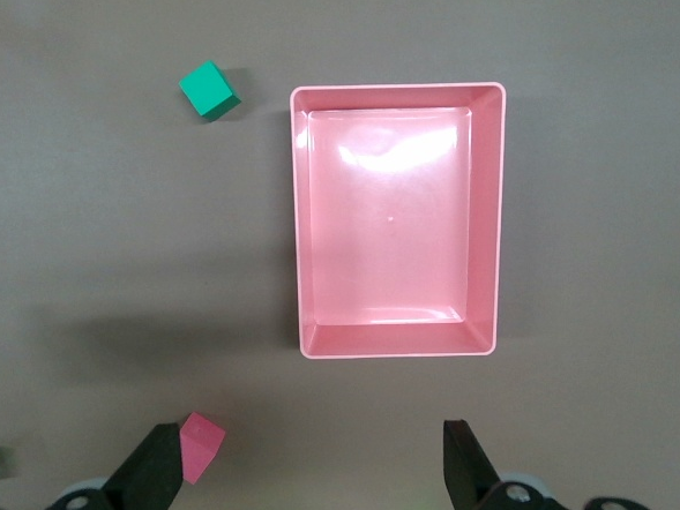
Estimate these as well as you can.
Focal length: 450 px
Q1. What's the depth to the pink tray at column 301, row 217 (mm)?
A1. Roughly 563 mm from the viewpoint.

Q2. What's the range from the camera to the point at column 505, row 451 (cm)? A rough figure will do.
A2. Looks like 68 cm.

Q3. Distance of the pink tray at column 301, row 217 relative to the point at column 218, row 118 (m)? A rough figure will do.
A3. roughly 0.18 m

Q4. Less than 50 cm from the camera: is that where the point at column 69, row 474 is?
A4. no

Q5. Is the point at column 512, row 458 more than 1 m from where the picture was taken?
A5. no

